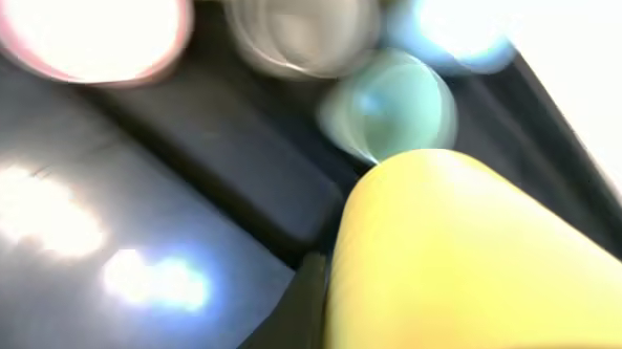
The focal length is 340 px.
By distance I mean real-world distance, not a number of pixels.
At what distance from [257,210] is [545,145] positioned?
0.313 metres

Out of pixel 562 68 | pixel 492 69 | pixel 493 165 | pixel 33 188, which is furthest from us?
pixel 493 165

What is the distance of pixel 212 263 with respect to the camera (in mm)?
278

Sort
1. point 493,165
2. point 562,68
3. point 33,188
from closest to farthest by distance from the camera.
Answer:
point 33,188
point 562,68
point 493,165

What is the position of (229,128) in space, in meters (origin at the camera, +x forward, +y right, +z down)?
(0.275, -0.066, -0.037)

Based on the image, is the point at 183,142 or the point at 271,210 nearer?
the point at 183,142

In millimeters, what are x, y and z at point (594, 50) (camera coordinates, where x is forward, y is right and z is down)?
(253, 215, -94)

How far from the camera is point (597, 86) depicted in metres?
0.277

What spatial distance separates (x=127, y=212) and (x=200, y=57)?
13.1 centimetres

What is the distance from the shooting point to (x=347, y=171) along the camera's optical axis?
308 mm

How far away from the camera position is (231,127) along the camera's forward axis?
0.275 meters

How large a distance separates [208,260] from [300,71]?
168mm

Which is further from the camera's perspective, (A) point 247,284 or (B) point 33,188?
(A) point 247,284

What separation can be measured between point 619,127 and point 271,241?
12.72 inches

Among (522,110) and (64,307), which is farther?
(522,110)

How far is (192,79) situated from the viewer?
0.866 feet

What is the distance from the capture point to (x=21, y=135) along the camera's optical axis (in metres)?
0.231

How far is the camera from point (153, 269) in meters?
0.263

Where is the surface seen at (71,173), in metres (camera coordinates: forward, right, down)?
(0.242, -0.171, -0.001)

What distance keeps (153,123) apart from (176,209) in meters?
0.068

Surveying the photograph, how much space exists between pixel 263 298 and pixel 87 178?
16.7 centimetres

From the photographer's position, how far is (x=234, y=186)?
279 millimetres

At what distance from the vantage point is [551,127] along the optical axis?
1.104ft
